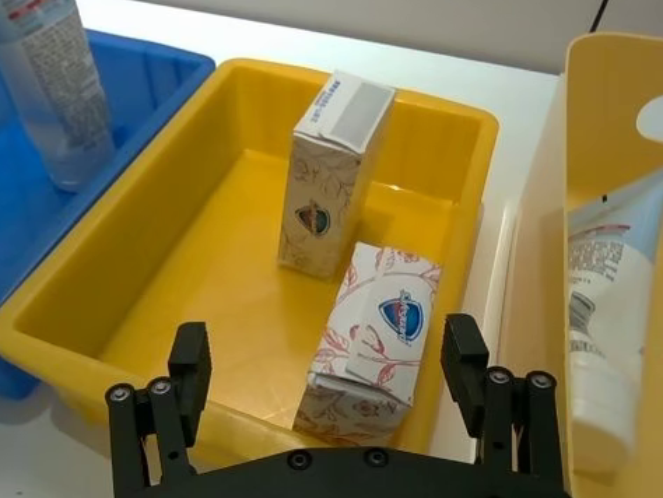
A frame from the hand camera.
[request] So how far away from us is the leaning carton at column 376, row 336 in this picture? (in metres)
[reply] Maybe 0.178 m.
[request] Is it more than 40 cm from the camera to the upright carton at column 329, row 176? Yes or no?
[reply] No
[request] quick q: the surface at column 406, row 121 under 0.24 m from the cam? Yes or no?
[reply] No
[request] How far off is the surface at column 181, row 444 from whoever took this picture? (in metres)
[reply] The depth is 0.135 m.
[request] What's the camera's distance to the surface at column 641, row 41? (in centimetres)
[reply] 30.3 cm, roughly.
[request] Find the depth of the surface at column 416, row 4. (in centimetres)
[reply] Roughly 49.2 cm.
